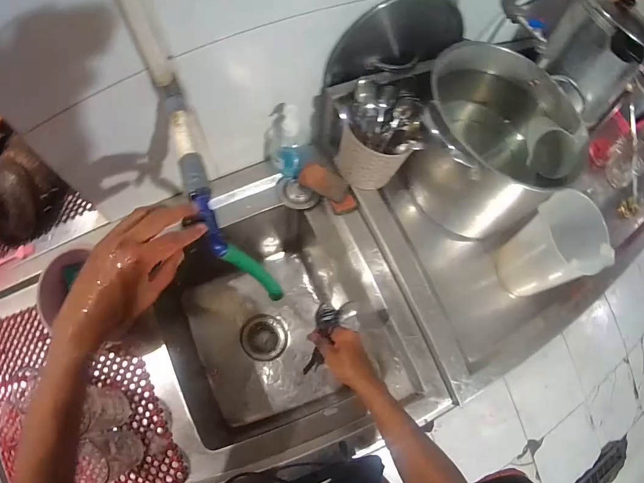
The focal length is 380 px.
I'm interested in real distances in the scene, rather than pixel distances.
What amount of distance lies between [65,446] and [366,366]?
41.6 centimetres

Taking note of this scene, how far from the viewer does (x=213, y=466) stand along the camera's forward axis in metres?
0.566

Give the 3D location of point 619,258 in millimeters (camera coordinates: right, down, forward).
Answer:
(762, 52, 731)

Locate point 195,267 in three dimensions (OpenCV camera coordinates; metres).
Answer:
(-0.343, 0.072, 0.981)

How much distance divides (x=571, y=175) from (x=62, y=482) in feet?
2.834

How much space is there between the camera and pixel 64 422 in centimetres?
25.0

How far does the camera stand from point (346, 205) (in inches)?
29.52

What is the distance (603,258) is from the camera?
51.5 centimetres

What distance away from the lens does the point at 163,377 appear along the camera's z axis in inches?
24.17

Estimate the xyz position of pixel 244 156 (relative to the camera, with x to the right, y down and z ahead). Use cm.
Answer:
(-15.7, -17.5, 74.3)

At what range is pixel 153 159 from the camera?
60.6 cm

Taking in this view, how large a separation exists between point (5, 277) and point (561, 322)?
1.261 meters

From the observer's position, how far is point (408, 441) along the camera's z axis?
445 millimetres

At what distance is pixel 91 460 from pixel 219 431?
0.356 meters

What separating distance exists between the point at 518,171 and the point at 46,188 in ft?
3.335

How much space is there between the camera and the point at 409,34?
63.0cm

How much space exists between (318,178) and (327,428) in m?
0.482

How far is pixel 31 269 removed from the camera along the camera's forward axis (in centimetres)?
65.9
